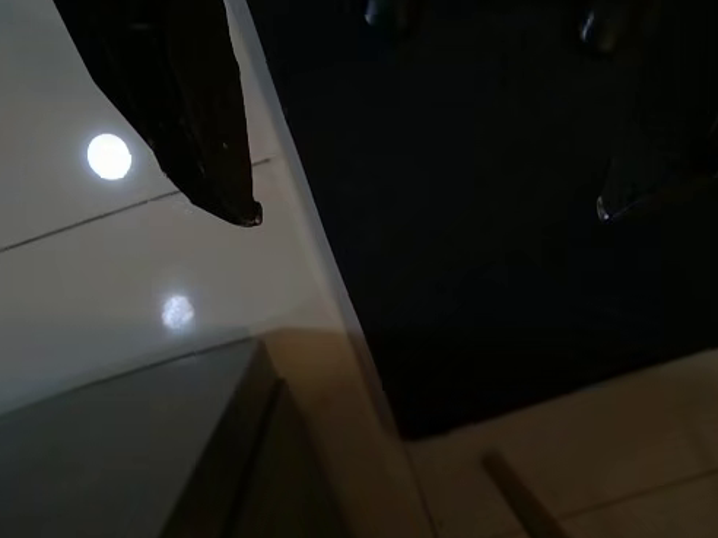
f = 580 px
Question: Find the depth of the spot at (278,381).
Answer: 61.8 cm

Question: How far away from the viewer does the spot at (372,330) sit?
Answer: 62.9 cm

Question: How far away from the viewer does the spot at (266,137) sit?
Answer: 58.8 cm

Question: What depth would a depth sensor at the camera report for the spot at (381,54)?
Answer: 56.5 cm

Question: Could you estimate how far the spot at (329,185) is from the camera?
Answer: 59.7 cm

